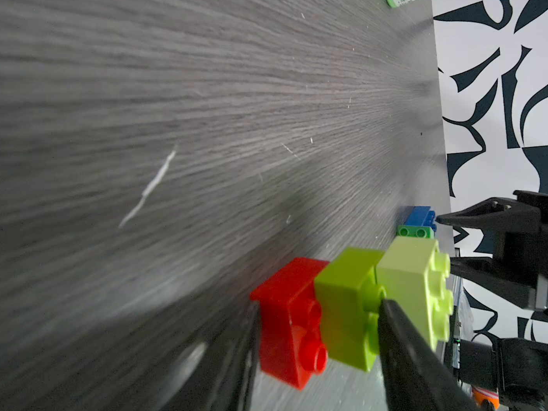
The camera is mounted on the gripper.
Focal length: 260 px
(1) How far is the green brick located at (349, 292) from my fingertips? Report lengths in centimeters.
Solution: 2.1 cm.
